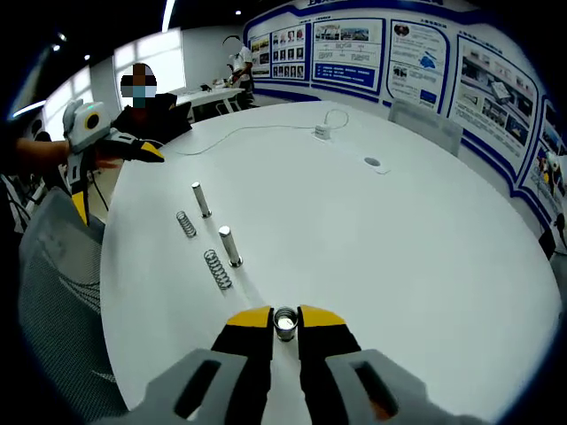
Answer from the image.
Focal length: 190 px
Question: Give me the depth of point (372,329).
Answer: 6.0 inches

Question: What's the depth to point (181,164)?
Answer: 15.6 inches

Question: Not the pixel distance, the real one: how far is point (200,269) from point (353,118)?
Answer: 32.7 inches

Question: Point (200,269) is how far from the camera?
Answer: 8.0 inches

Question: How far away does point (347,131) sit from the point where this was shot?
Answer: 21.9 inches

